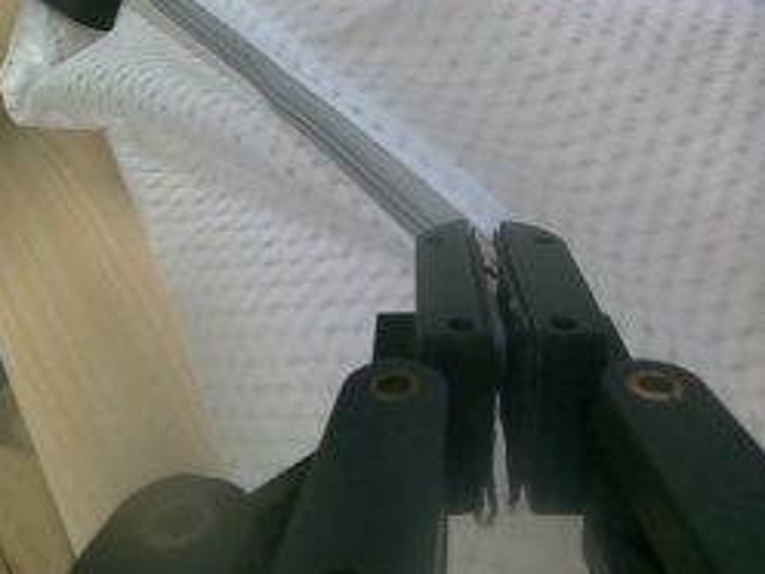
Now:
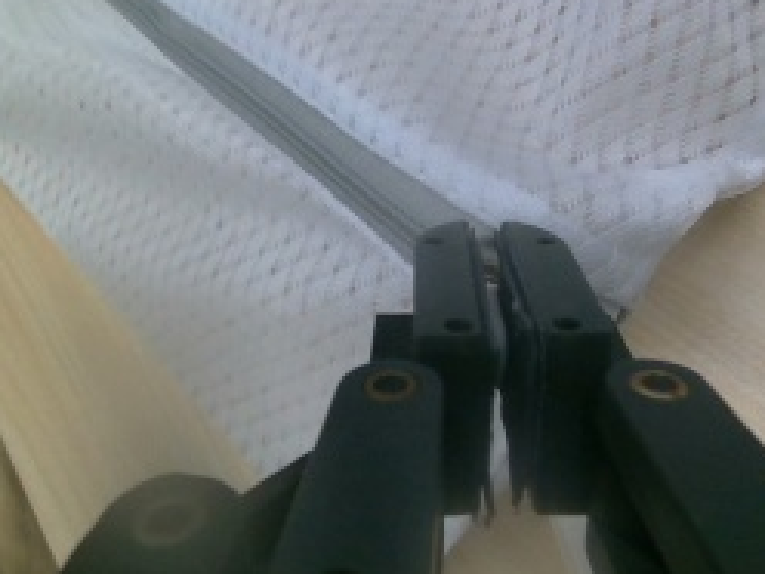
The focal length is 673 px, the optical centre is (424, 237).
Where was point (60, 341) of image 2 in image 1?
[142, 456]
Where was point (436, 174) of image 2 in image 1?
hidden
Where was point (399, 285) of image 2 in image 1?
hidden
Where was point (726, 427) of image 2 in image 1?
on the gripper
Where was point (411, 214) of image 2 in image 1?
hidden
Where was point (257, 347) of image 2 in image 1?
hidden
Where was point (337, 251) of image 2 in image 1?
hidden
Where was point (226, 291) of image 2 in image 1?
hidden
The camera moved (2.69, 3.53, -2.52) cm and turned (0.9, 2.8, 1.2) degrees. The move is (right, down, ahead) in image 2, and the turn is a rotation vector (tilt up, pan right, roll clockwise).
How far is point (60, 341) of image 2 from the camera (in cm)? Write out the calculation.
Same point in image 1: (142, 456)
Lens distortion: small
Without the rotation = (142, 456) rotated by (-0.9, -2.8, -1.2) degrees = (106, 479)
Disparity in y = 479 - 341 = 138 px
Pixels from centre = 479 - 237 = 242 px
Depth = (focal length * move down - pixels from centre * move ahead) / disparity = (673 * 3.53 - 242 * (-2.52)) / 138 = (2375.69 - (-609.84)) / 138 = 2985.53 / 138 = 21.6 cm
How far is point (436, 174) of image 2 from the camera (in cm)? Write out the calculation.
Same point in image 1: hidden, so can't triangulate
Depth ≈ 16.5 cm
